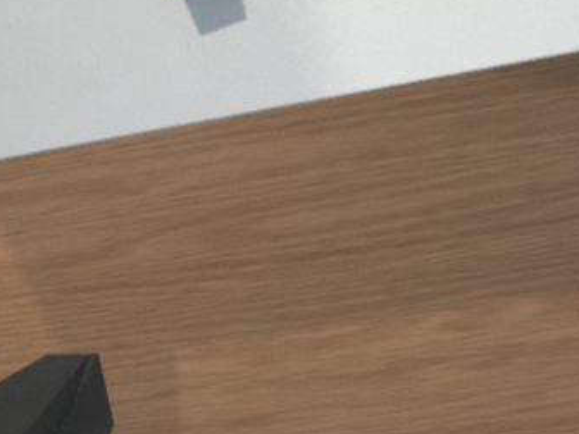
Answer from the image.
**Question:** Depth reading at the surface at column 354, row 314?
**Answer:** I'd estimate 1.31 m.

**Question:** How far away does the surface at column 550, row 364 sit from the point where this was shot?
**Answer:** It's about 1.32 m away.

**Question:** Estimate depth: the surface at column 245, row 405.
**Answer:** 1.46 m from the camera.

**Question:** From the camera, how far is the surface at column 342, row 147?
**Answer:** The surface at column 342, row 147 sits about 1.14 m away.

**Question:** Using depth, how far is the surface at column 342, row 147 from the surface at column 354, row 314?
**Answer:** I'd say 0.36 m.

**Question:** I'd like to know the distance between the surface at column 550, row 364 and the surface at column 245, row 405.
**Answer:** They're about 0.64 m apart.

